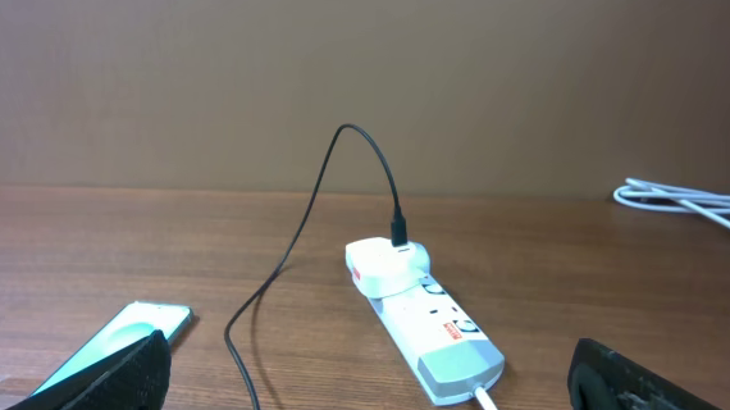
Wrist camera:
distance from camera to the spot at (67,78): 62.7 cm
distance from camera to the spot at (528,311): 39.5 cm
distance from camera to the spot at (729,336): 36.2 cm
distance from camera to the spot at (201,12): 57.1 cm
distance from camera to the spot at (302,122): 62.6 cm
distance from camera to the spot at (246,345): 36.0 cm
